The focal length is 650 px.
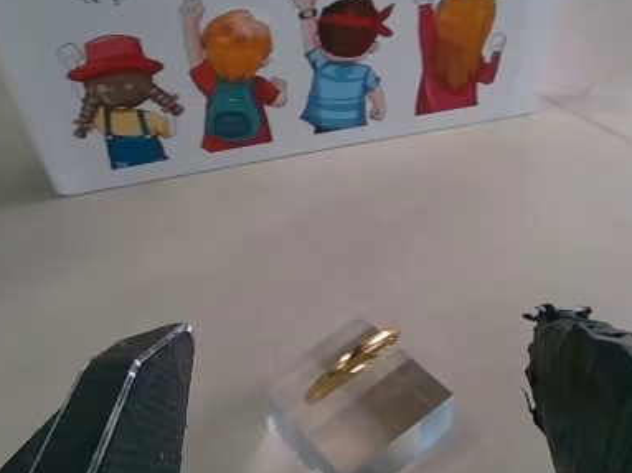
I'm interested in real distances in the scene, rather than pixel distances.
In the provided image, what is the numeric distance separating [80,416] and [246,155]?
146 mm

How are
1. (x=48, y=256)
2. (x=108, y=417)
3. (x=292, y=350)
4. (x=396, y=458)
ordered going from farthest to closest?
1. (x=48, y=256)
2. (x=292, y=350)
3. (x=396, y=458)
4. (x=108, y=417)

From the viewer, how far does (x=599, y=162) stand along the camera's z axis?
201mm

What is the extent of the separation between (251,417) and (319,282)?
4.4 cm

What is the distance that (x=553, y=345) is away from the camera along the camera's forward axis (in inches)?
3.70

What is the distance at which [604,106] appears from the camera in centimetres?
22.1

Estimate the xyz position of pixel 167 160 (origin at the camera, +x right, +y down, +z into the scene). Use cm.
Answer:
(-4.6, -2.4, 20.3)

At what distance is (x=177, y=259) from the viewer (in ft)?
0.608

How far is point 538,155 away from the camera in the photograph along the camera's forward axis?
205 millimetres

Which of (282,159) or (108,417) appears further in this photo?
(282,159)

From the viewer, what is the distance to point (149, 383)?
0.257ft

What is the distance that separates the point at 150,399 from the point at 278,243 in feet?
0.361

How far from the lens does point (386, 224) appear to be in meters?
0.188

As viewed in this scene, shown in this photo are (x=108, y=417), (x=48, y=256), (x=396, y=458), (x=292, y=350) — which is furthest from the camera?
(x=48, y=256)

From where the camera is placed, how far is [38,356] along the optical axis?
16.3 cm

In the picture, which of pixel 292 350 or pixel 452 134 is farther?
pixel 452 134

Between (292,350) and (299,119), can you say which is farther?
(299,119)

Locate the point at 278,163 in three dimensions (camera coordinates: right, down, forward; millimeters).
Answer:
(-12, -23, 210)

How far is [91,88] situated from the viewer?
18.4cm

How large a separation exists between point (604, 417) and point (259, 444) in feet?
0.273

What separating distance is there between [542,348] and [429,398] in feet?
0.114

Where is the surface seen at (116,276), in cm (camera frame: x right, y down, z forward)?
(-5.7, 1.1, 18.2)
